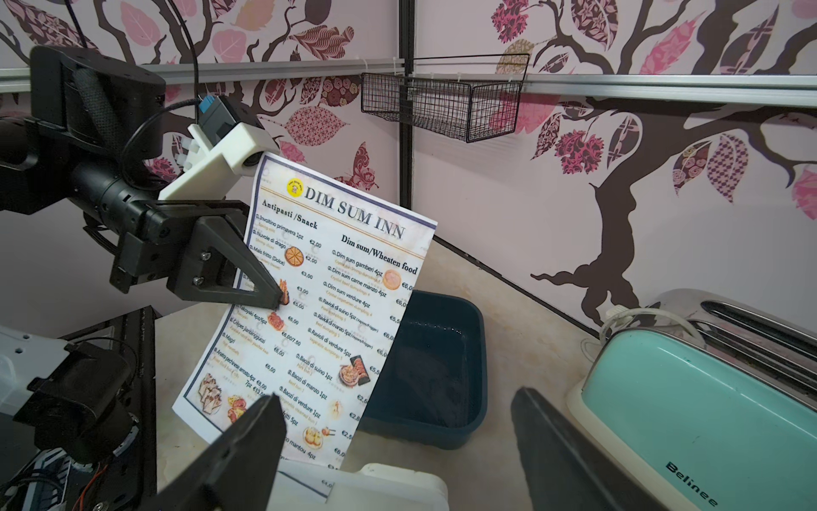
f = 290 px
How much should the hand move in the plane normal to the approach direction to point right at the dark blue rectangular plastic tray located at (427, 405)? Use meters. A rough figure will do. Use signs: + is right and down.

[+0.04, +0.32]

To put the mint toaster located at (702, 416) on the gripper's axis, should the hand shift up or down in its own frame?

down

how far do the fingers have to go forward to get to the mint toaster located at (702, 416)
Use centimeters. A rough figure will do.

13

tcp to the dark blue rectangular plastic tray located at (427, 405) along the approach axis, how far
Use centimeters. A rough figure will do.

24

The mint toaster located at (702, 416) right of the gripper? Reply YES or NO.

YES

